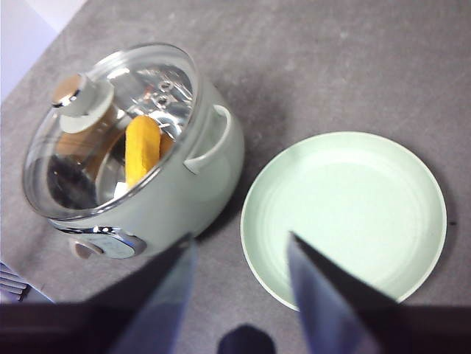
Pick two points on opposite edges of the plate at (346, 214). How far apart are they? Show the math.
Physical span ~ 20.0 cm
Opposite edges: (239, 227), (445, 210)
Span in the image = sqrt((445 - 239)**2 + (227 - 210)**2) = 207 px
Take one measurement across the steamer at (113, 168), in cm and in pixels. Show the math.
Physical span ~ 22.5 cm
Opposite edges: (43, 216), (220, 95)
Span in the image = sqrt((220 - 43)**2 + (216 - 95)**2) = 214 px
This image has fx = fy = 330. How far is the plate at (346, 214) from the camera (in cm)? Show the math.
Depth = focal length * physical span / span in the image = 330 * 20.0 / 207 = 31.9 cm
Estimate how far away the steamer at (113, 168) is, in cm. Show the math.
Depth = focal length * physical span / span in the image = 330 * 22.5 / 214 = 34.7 cm
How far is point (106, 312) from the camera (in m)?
0.062
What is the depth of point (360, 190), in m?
0.357
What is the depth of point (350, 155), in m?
0.376
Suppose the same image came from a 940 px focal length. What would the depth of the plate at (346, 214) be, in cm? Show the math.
Depth = focal length * physical span / span in the image = 940 * 20.0 / 207 = 90.8 cm
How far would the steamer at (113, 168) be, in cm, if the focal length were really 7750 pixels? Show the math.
Depth = focal length * physical span / span in the image = 7750 * 22.5 / 214 = 814.8 cm
